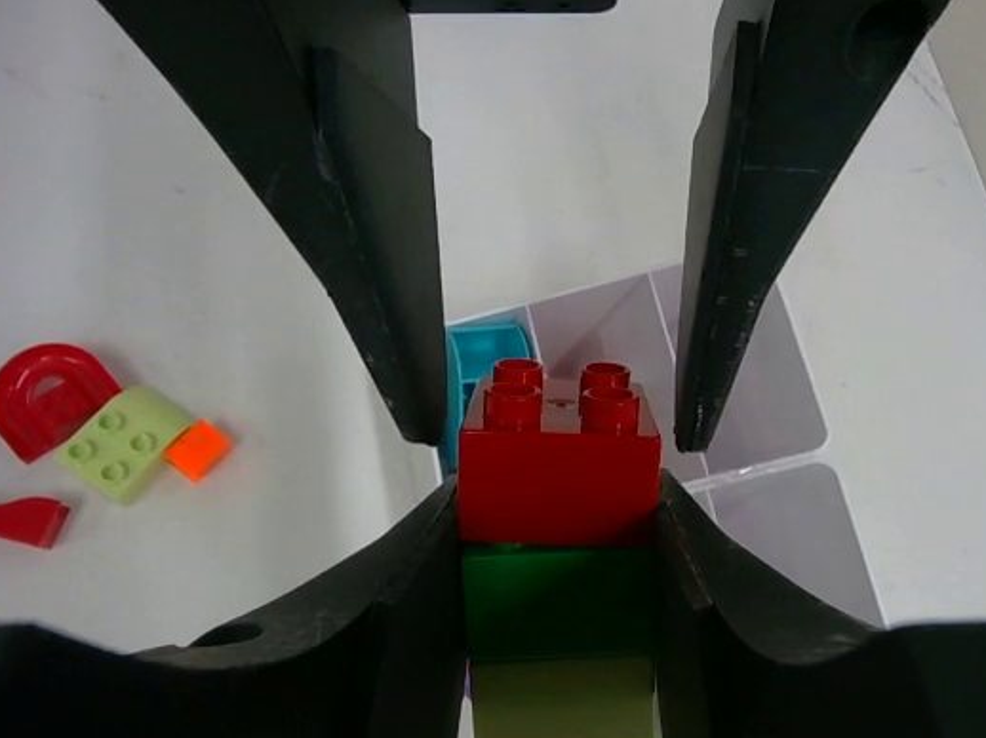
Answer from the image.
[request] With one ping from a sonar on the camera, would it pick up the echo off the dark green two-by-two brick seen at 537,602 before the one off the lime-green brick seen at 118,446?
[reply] yes
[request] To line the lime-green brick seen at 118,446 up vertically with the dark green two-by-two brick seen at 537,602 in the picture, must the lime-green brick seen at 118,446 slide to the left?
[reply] no
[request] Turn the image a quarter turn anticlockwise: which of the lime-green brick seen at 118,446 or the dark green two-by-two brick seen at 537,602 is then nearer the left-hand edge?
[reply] the lime-green brick
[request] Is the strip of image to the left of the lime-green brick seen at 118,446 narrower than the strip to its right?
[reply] yes
